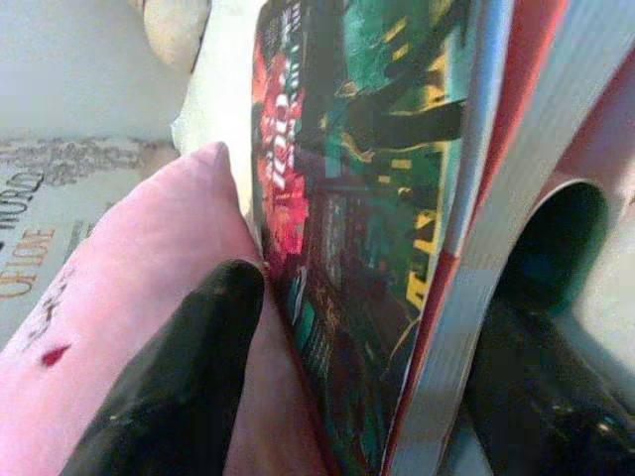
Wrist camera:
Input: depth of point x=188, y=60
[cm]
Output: 76.8
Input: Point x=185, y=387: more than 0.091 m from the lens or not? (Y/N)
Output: N.
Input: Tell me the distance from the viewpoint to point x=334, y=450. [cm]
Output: 10.0
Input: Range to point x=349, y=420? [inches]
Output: 3.7
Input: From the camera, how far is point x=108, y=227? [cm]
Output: 18.7
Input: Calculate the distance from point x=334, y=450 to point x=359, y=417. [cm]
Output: 1.8
